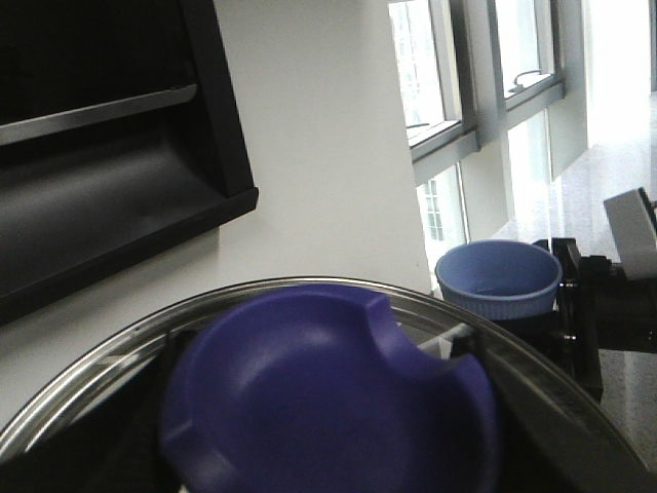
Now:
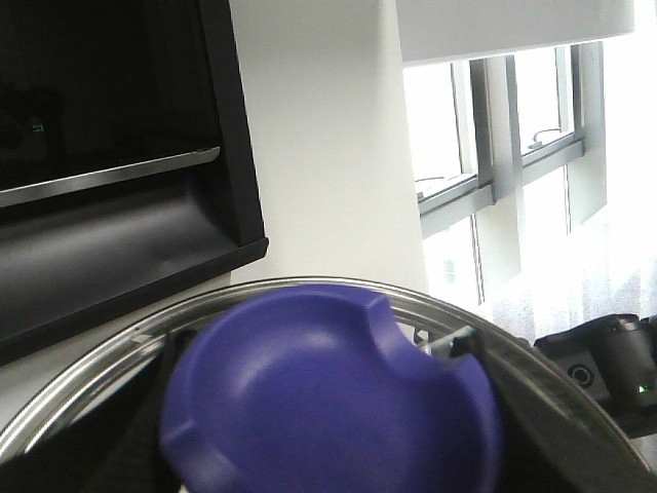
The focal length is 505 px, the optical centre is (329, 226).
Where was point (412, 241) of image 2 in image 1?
[405, 189]
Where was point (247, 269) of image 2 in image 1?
[237, 223]
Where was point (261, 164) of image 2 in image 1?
[243, 108]
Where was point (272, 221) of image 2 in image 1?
[261, 171]
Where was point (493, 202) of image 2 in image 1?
[477, 149]
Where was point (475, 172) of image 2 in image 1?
[459, 118]
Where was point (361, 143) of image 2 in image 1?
[349, 83]
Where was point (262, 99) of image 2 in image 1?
[239, 33]
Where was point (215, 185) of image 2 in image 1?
[194, 130]
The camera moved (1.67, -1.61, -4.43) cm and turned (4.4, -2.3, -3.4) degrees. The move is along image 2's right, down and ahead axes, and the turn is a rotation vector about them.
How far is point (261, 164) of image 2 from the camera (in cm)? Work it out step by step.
Same point in image 1: (243, 108)
Lens distortion: small
Corrected for the turn = (243, 108) rotated by (-4.4, 2.3, 3.4) degrees = (271, 145)
Parallax in y = 145 - 164 = -19 px
Pixels from centre = 145 - 226 = -81 px
Depth = (focal length * move down - pixels from centre * move ahead) / parallax = (505 * (-1.61) - (-81) * (-4.43)) / (-19) = (-813.05 - 358.83) / (-19) = -1171.88 / (-19) = 61.7 cm
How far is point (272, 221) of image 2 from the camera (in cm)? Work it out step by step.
Same point in image 1: (261, 171)
Lens distortion: small
Corrected for the turn = (261, 171) rotated by (-4.4, 2.3, 3.4) degrees = (284, 207)
Parallax in y = 207 - 221 = -14 px
Pixels from centre = 207 - 226 = -19 px
Depth = (focal length * move down - pixels from centre * move ahead) / parallax = (505 * (-1.61) - (-19) * (-4.43)) / (-14) = (-813.05 - 84.17) / (-14) = -897.22 / (-14) = 64.1 cm
